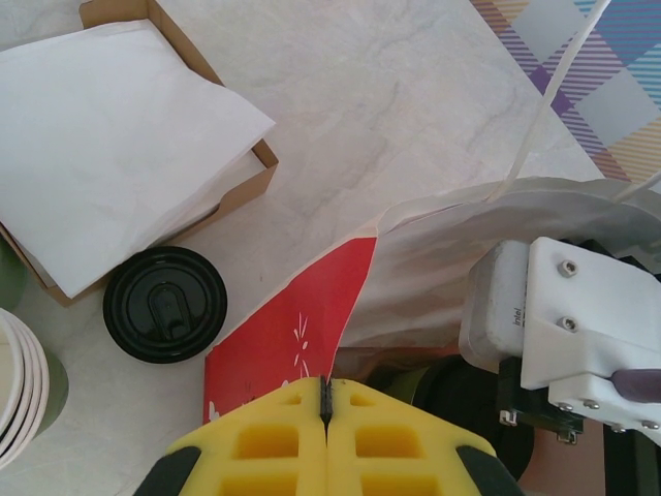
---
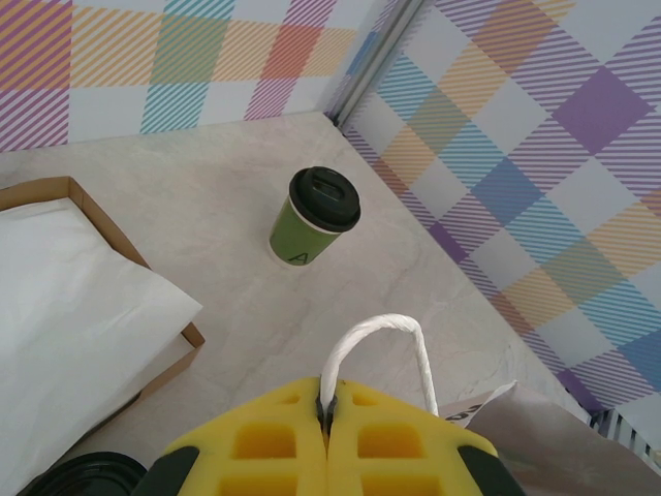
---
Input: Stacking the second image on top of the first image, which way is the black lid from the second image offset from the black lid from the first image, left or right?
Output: right
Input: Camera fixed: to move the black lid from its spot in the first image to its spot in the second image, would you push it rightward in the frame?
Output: yes
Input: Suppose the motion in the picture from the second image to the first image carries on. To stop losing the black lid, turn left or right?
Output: left
